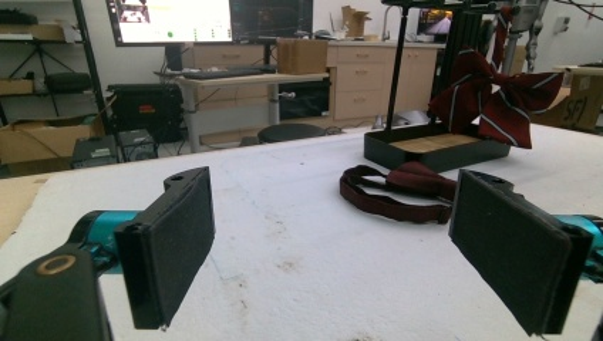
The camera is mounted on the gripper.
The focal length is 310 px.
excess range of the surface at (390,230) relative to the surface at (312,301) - 70 millimetres
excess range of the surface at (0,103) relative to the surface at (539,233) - 2250 millimetres
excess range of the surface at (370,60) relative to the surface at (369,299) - 2806 millimetres
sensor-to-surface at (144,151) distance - 1533 millimetres
